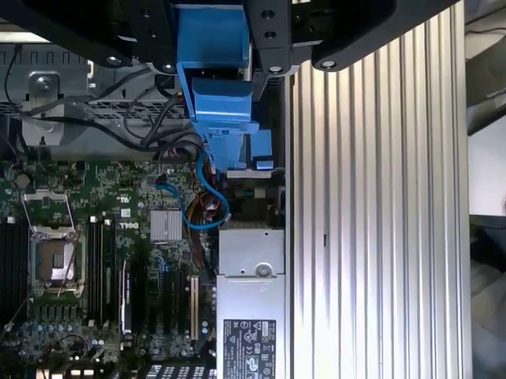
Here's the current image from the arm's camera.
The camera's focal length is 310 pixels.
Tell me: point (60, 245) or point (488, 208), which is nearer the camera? point (60, 245)
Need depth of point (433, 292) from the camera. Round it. about 47 centimetres
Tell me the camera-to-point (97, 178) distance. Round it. about 45 centimetres
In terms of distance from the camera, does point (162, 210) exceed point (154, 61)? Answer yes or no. yes
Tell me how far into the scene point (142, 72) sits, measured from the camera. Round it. about 37 centimetres
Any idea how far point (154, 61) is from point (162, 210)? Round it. about 35 centimetres
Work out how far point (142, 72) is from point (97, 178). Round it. about 18 centimetres
